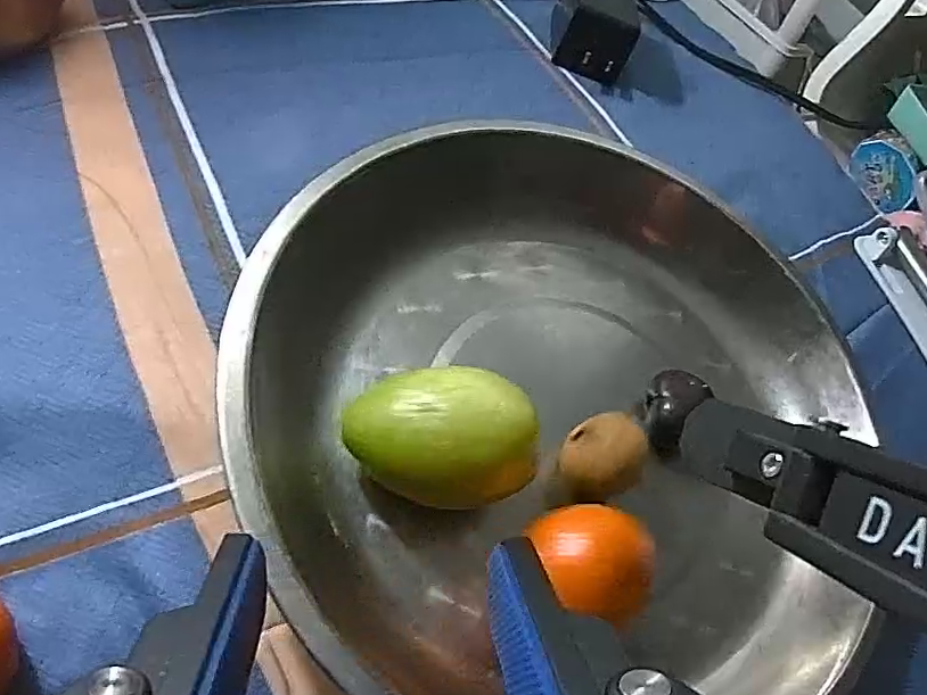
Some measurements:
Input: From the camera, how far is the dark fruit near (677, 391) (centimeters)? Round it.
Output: 22 cm.
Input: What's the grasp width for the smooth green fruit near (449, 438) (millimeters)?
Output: 53 mm.
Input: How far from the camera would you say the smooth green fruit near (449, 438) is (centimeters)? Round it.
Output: 18 cm.
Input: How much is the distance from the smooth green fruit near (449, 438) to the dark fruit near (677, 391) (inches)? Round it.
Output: 4 in.
